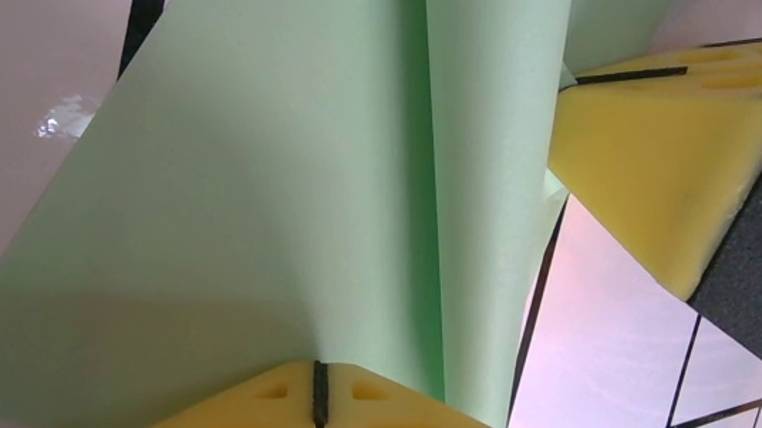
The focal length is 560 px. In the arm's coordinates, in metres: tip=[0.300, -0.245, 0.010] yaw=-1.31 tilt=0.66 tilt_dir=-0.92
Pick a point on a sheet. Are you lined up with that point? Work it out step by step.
Sheet: at (287, 155)
Spot straight below the gripper: (311, 383)
Offset right in the picture ≈ -0.005 m
Offset up in the picture ≈ 0.041 m
Picture right, in the arm's axes = (cos(yaw), sin(yaw)) = (cos(-1.31), sin(-1.31)) = (0.258, -0.966)
Picture up, in the arm's axes = (-sin(yaw), cos(yaw)) = (0.966, 0.258)
Move = offset right × picture right + offset up × picture up = -0.005 × (0.258, -0.966) + 0.041 × (0.966, 0.258) = (0.038, 0.015) m
Target = tip + move = (0.300, -0.245) + (0.038, 0.015) = (0.338, -0.230) m
Length of the move = √(0.038² + 0.015²) = 0.041 m
Lined up (within 0.02 m)? 0.041 ≥ 0.02, so no
